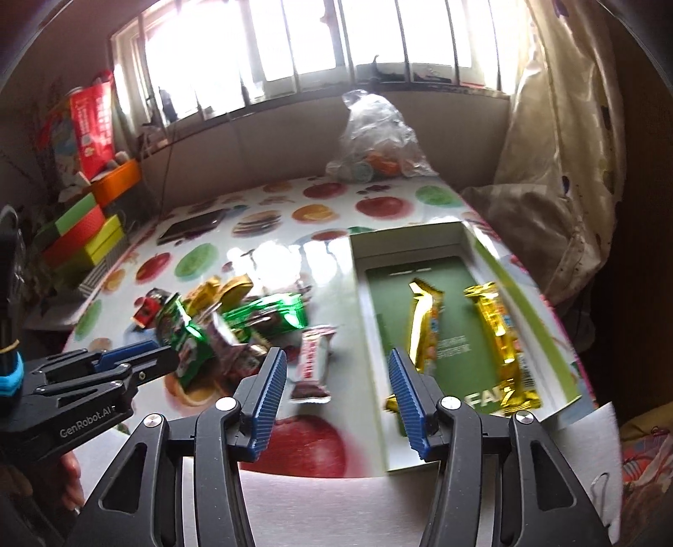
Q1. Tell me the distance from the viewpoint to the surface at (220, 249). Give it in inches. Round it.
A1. 16 in

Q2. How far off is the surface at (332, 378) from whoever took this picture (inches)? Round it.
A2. 8 in

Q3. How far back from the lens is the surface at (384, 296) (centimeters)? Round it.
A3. 26 cm

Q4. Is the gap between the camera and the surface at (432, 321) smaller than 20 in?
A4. yes

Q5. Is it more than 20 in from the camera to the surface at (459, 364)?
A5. no

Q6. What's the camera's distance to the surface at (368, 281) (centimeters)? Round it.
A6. 28 cm

